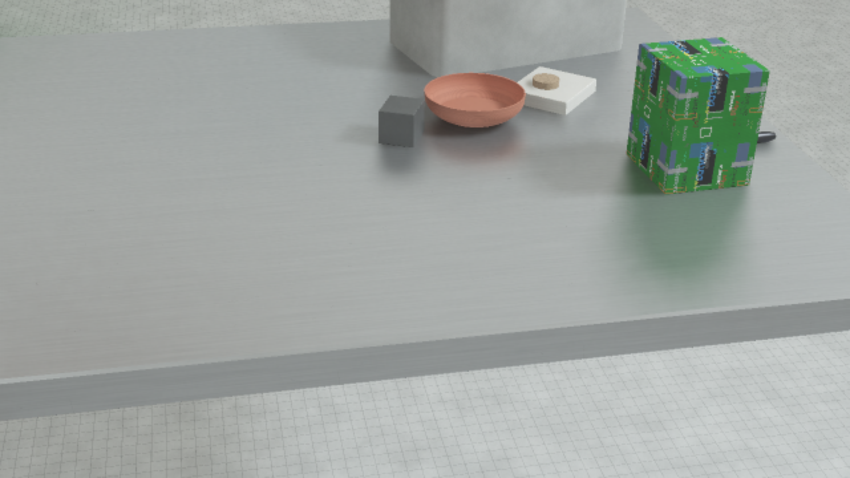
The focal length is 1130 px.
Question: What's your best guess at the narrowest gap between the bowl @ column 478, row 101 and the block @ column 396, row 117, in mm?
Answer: 9

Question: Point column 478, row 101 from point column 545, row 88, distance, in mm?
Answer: 63

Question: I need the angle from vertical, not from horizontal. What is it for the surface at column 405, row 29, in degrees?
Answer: 0

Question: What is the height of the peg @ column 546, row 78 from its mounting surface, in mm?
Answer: 7

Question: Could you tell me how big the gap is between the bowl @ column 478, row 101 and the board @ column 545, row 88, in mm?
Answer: 9

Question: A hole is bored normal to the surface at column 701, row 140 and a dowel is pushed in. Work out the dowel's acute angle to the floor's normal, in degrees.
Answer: 90

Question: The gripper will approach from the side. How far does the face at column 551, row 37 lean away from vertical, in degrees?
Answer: 0

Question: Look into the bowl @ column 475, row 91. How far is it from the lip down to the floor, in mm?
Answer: 19

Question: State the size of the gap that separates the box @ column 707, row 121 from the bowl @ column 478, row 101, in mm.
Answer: 98

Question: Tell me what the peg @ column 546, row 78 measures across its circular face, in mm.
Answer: 24

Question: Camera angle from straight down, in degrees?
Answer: 60

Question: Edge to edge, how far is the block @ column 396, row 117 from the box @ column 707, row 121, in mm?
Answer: 171

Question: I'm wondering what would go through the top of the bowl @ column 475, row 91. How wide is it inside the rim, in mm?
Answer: 85

